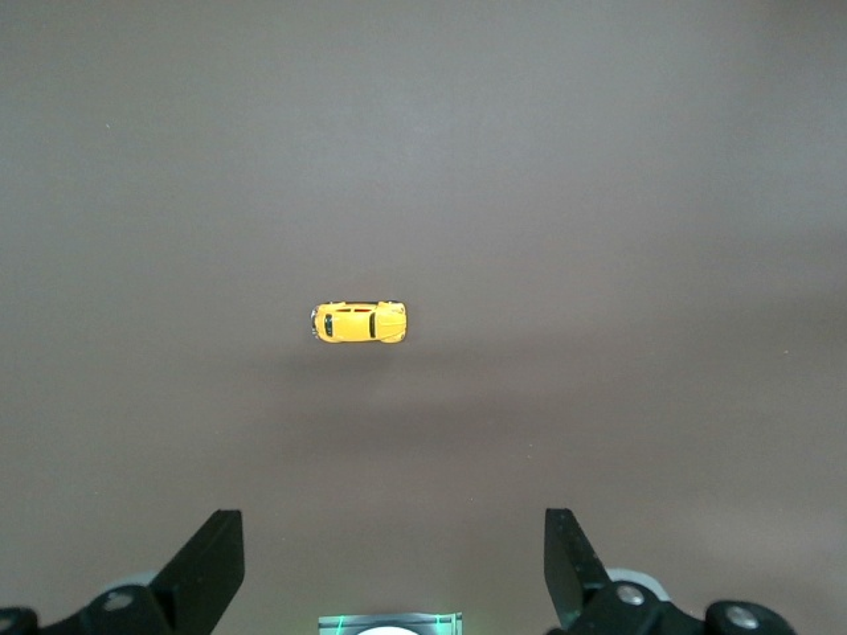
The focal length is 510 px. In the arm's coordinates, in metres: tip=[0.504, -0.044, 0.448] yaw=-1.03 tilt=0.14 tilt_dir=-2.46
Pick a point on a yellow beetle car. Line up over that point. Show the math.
Yellow beetle car: at (336, 320)
Where the gripper would land: (411, 290)
Error right in the picture ≈ -0.085 m
Error up in the picture ≈ -0.027 m
Picture right, in the arm's axes = (cos(yaw), sin(yaw)) = (cos(-1.03), sin(-1.03)) = (0.515, -0.857)
Picture up, in the arm's axes = (-sin(yaw), cos(yaw)) = (0.857, 0.515)
Move = error right × picture right + error up × picture up = -0.085 × (0.515, -0.857) + (-0.027) × (0.857, 0.515) = (-0.067, 0.059) m
Target = tip + move = (0.504, -0.044) + (-0.067, 0.059) = (0.437, 0.015) m
Length of the move = √((-0.067)² + 0.059²) = 0.089 m
Lined up before the move (within 0.02 m)? 0.089 ≥ 0.02, so no
